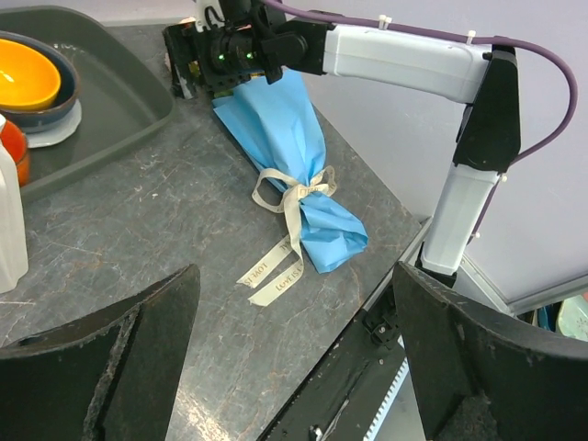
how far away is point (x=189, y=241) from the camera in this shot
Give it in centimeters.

Approximately 53.6 cm.

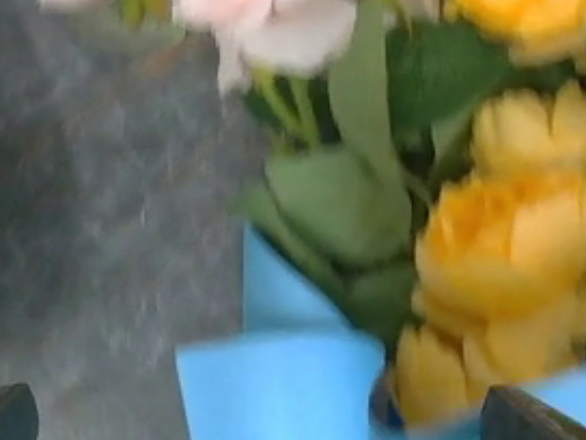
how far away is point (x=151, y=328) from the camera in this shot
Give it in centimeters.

Approximately 27.9 cm.

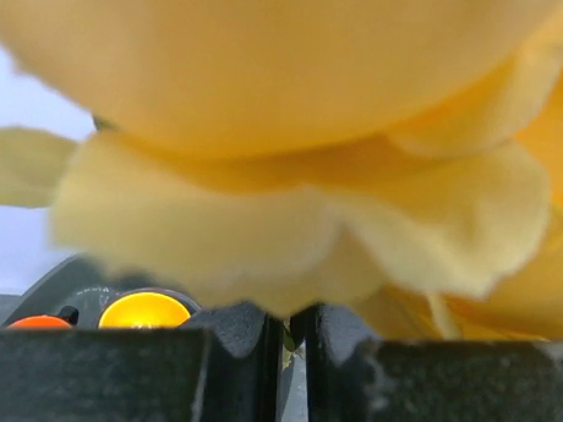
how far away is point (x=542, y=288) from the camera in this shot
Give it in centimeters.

Approximately 7.3 cm.

